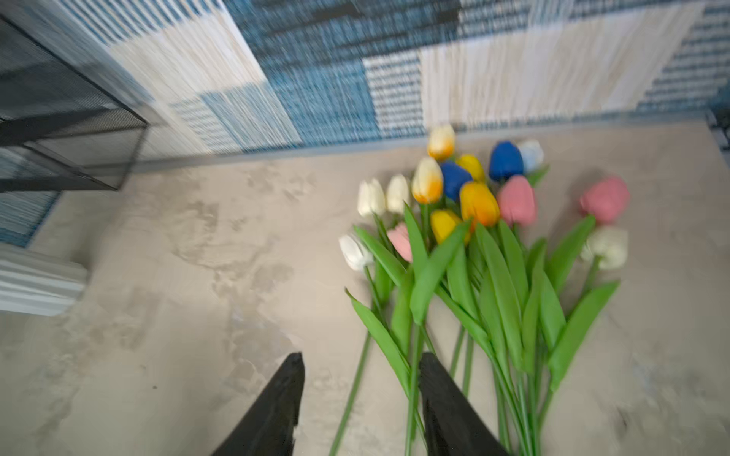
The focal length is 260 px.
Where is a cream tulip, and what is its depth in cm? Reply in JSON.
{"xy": [371, 197], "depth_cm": 30.2}
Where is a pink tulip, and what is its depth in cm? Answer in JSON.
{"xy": [604, 200], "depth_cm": 24.8}
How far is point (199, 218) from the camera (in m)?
0.433
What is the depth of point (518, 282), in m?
0.224
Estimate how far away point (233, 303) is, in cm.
34.7
